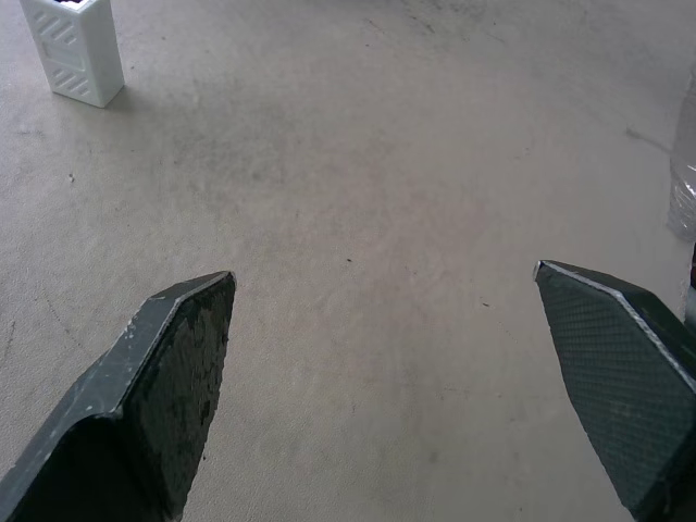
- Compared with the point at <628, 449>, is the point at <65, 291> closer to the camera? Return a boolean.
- False
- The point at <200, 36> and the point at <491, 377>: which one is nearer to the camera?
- The point at <491, 377>
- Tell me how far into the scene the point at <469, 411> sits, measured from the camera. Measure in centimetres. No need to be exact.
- Around 15 centimeters
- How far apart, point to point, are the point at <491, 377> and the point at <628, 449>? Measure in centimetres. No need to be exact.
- Around 9 centimeters
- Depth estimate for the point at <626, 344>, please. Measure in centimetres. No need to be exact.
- Around 7 centimeters
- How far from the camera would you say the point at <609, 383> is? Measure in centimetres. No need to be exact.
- Around 7 centimeters
